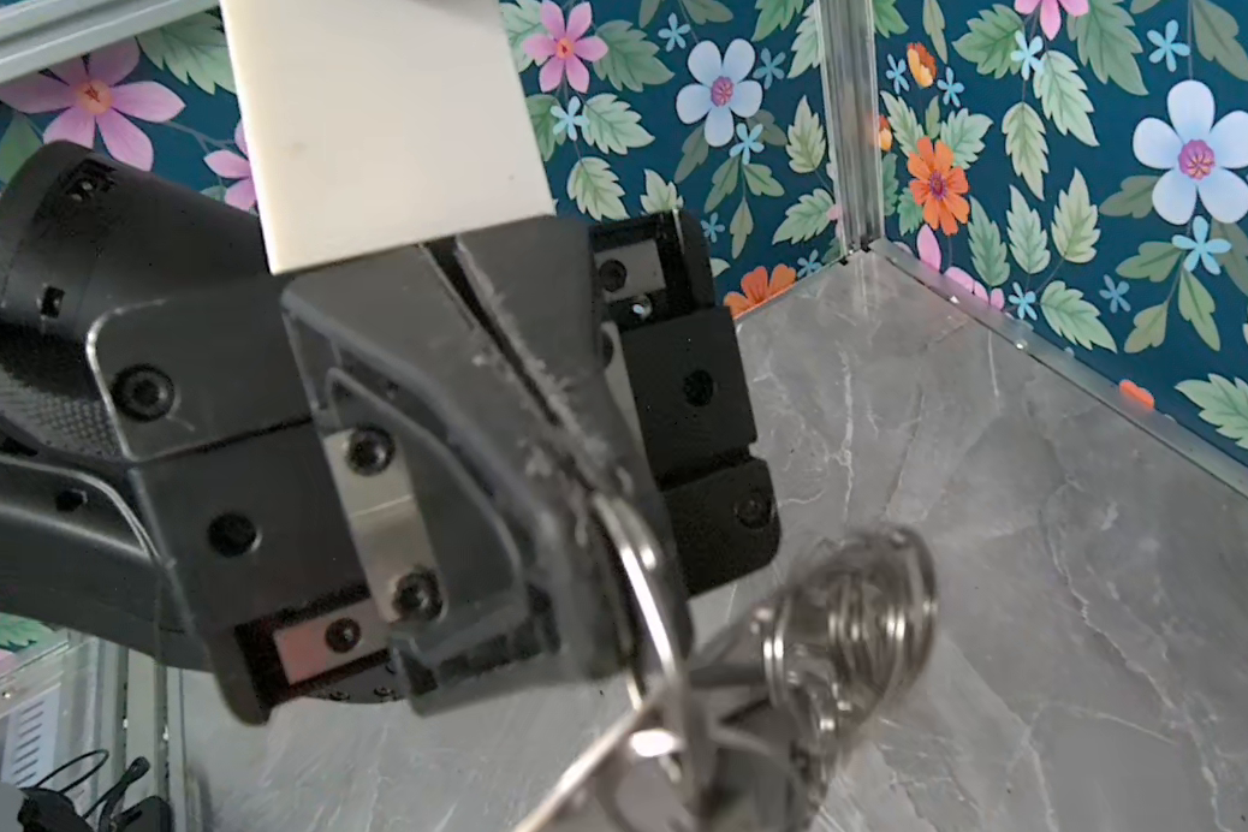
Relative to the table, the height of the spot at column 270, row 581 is 38.3 centimeters.
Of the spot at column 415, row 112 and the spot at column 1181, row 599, the spot at column 415, row 112 is higher.
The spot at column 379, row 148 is 42.3 centimeters above the table.
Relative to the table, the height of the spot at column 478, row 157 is 41.7 centimeters.
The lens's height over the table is 46.8 centimeters.
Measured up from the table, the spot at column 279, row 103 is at 43.3 centimeters.
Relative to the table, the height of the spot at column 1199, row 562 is 0.0 centimeters.
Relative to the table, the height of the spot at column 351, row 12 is 43.9 centimeters.
